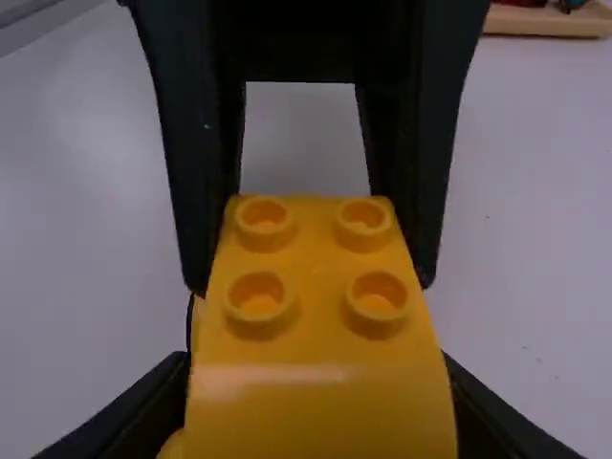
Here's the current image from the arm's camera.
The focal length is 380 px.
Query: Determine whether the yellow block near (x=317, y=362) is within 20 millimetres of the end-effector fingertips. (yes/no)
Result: no
